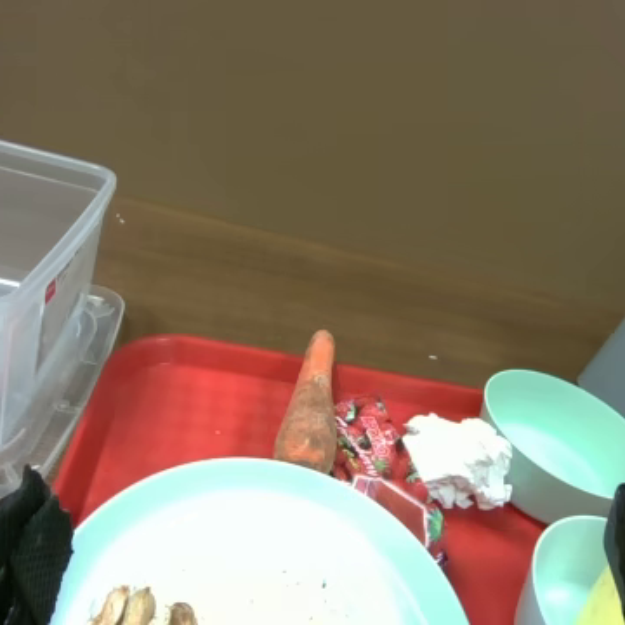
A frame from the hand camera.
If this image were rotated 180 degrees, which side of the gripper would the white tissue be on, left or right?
left

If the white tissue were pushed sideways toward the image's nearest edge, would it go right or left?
right

